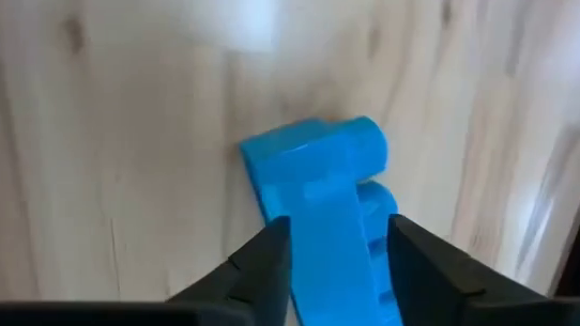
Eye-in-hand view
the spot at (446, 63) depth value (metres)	0.167
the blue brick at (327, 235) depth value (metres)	0.133
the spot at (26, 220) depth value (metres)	0.137
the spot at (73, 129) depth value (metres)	0.133
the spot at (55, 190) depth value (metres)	0.137
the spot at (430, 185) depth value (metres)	0.185
